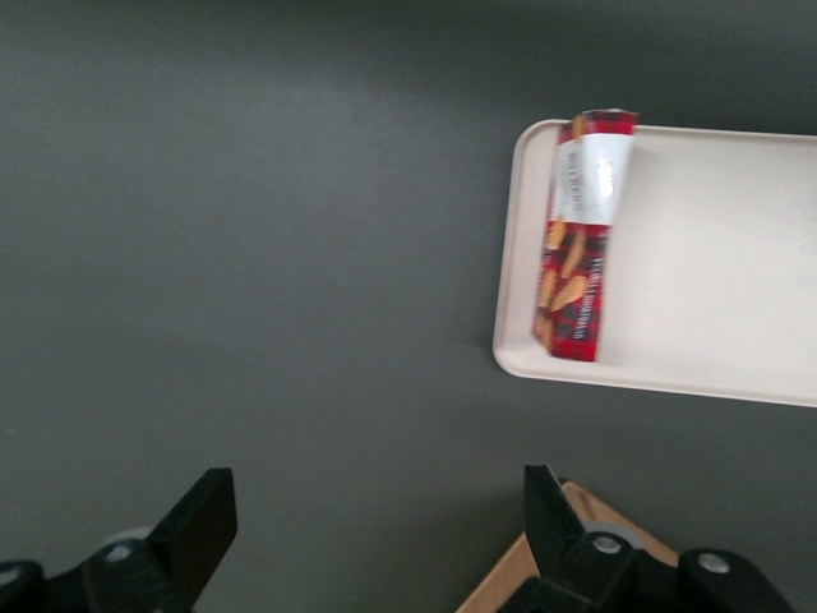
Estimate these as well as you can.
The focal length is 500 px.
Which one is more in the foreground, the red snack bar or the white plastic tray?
the red snack bar
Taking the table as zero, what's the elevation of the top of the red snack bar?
Its top is 4.3 inches up.
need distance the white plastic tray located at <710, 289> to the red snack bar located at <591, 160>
My estimate is 8.5 inches.
